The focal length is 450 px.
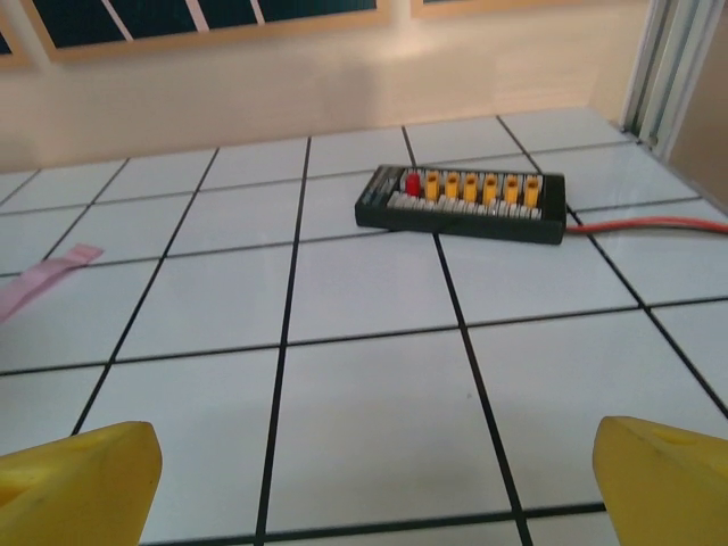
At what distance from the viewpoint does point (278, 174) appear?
419 millimetres

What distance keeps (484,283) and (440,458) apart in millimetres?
118

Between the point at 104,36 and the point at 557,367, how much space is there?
479 millimetres

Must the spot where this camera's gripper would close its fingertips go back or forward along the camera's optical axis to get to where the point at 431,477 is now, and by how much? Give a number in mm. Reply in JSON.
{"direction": "forward", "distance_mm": 92}

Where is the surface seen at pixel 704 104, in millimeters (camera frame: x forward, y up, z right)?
(403, 157, 309)

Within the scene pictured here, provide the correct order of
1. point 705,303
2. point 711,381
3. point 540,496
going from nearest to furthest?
point 540,496 < point 711,381 < point 705,303

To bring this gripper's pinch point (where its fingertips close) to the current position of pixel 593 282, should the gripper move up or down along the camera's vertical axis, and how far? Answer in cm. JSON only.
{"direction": "up", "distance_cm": 3.2}

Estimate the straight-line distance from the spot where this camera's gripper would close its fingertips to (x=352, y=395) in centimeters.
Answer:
12.9

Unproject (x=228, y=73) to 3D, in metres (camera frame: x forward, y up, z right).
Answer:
(0.443, 0.203, -0.134)

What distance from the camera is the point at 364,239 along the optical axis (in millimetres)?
323

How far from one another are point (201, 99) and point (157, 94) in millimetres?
44

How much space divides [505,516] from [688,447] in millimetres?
114

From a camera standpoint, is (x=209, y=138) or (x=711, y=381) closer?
(x=711, y=381)

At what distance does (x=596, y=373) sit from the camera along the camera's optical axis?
215 mm

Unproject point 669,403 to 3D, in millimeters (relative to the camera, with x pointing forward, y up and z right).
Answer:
(199, -56, 137)

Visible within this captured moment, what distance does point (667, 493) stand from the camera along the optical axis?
0.072 m

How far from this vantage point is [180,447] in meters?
0.207

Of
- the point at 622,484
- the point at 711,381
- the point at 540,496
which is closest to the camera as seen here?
the point at 622,484

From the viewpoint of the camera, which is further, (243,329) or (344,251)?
(344,251)

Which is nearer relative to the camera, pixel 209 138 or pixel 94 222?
pixel 94 222

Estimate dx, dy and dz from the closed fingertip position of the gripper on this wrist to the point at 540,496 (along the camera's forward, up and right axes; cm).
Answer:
(8.1, -5.1, 6.7)

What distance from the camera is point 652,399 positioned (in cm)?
20.1

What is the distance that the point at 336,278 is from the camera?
0.292m

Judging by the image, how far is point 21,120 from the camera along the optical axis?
463 mm

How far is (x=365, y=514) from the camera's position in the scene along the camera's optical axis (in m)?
0.176

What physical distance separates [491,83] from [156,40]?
1.084 ft
